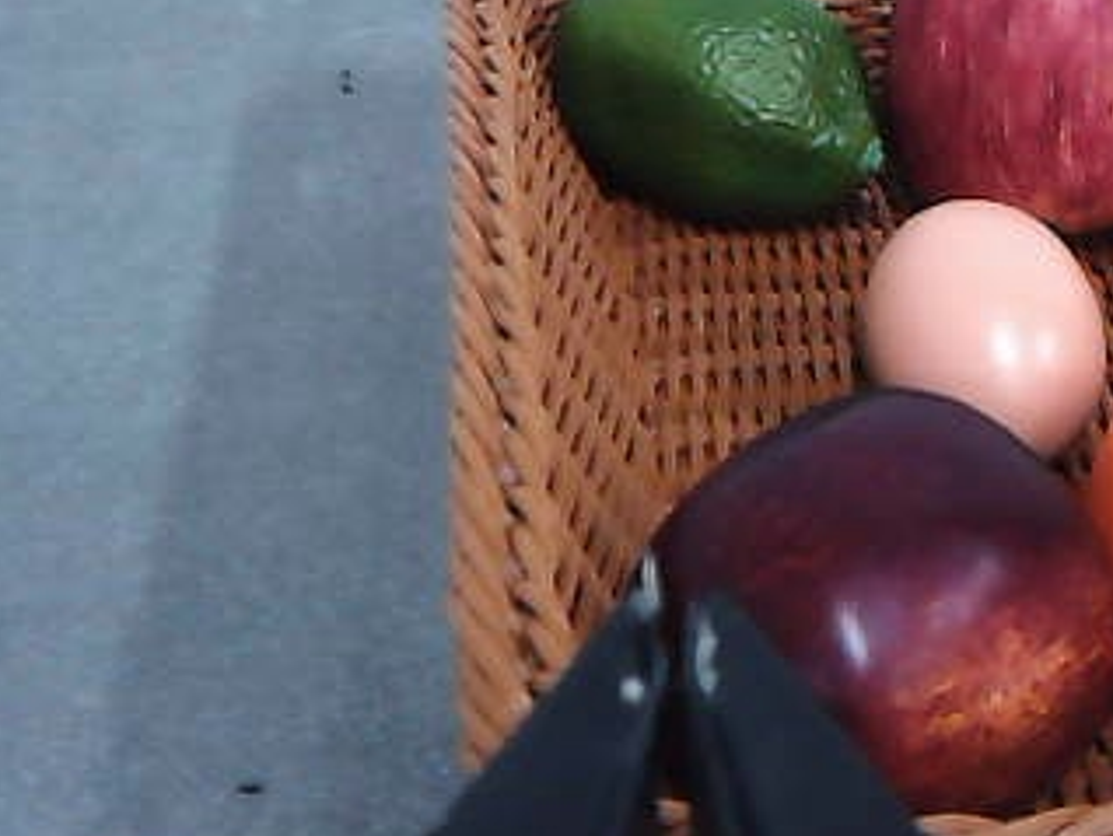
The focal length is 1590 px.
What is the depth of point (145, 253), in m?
0.383
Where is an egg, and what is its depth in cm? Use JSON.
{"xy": [985, 320], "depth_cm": 28.1}
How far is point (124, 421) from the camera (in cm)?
32.9
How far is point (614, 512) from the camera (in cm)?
25.7
